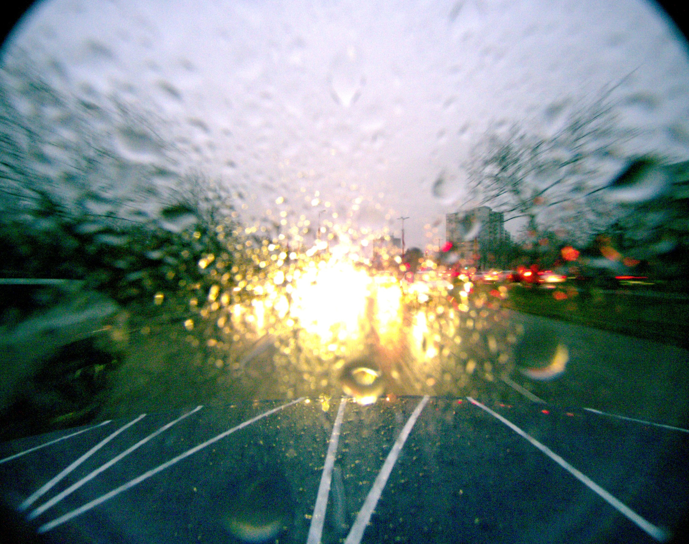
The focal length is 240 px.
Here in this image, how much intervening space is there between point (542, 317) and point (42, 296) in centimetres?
1053

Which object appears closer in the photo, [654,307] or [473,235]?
[654,307]

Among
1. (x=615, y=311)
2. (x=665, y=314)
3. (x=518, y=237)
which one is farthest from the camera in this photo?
(x=518, y=237)

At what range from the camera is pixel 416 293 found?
12218 millimetres

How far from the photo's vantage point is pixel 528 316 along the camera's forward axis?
790cm

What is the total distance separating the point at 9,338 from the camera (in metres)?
2.13

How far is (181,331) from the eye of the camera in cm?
749

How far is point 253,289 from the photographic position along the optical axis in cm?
1610

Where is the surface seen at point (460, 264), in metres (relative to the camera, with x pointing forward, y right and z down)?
(58.21, 27.65, -2.54)

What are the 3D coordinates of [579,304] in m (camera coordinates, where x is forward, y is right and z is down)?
(10.93, 10.54, 1.34)

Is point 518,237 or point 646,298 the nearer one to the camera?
point 646,298

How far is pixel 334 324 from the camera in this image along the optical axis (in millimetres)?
7720

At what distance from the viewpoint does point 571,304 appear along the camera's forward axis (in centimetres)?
1098

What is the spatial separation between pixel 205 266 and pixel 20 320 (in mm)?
25981

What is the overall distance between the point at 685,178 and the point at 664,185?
2.51 m

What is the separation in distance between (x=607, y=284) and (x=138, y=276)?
34313mm

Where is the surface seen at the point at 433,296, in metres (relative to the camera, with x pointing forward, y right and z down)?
(12.07, 4.35, 1.11)

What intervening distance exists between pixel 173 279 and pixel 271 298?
8582 millimetres

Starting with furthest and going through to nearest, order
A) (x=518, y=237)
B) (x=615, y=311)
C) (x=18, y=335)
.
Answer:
(x=518, y=237) > (x=615, y=311) > (x=18, y=335)

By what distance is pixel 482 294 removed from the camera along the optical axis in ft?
50.2

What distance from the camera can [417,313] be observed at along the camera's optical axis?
12.2 m

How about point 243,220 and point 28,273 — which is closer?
point 28,273

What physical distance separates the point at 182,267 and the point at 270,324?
16.0m
